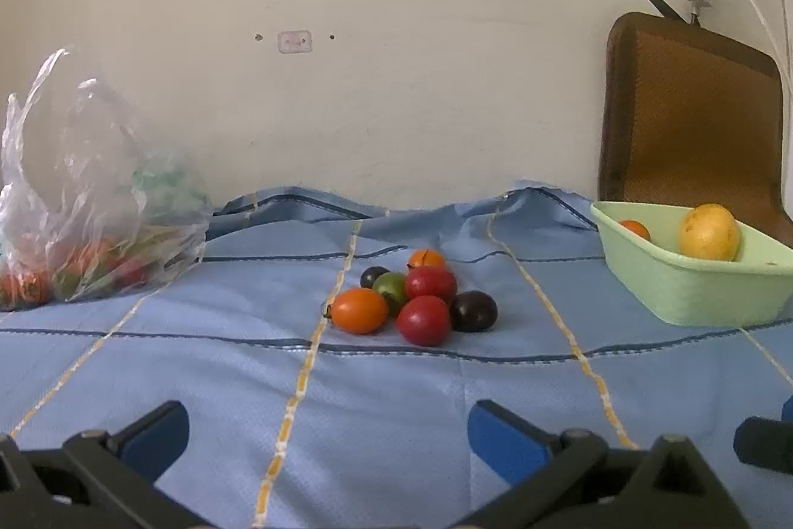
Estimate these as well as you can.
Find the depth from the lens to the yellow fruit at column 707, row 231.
About 11.0 inches.
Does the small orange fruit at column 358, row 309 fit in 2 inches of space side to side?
yes
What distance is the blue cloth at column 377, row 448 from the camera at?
Roughly 7.2 inches from the viewpoint.
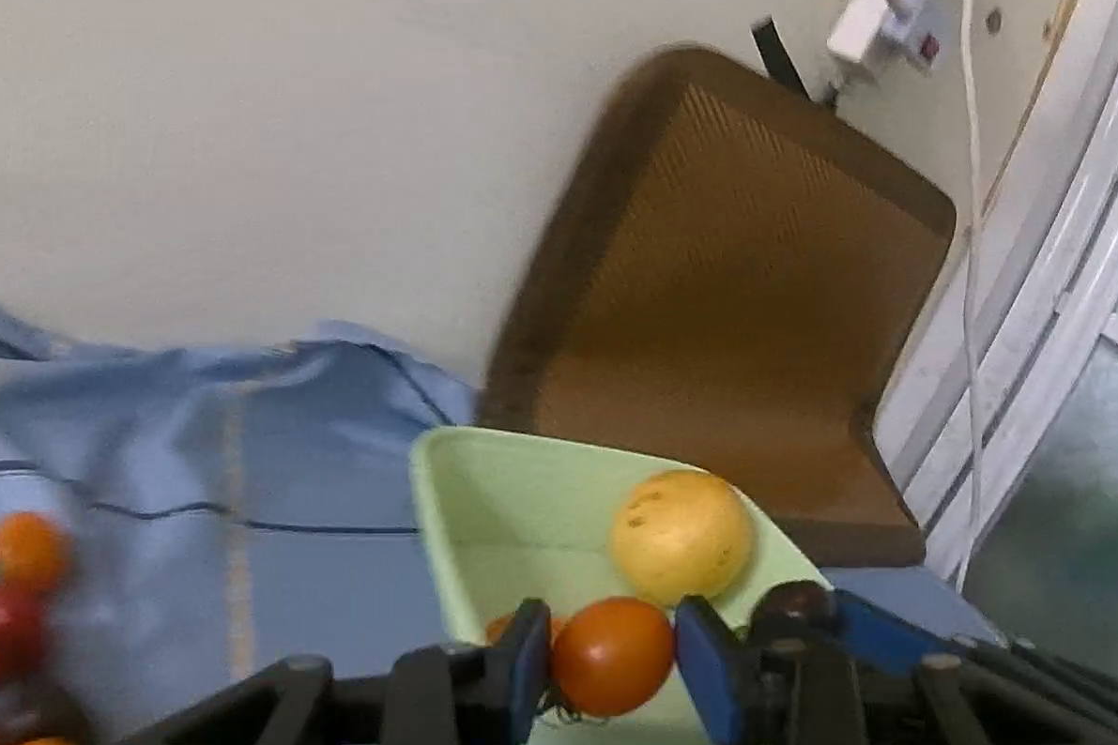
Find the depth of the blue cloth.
About 10.3 inches.
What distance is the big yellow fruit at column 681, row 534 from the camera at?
Roughly 11.7 inches from the viewpoint.
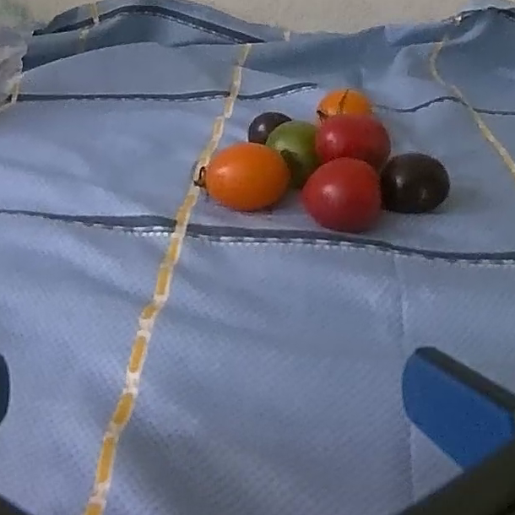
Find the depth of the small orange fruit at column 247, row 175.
About 9.9 inches.
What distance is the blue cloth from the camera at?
Roughly 9.7 inches from the viewpoint.
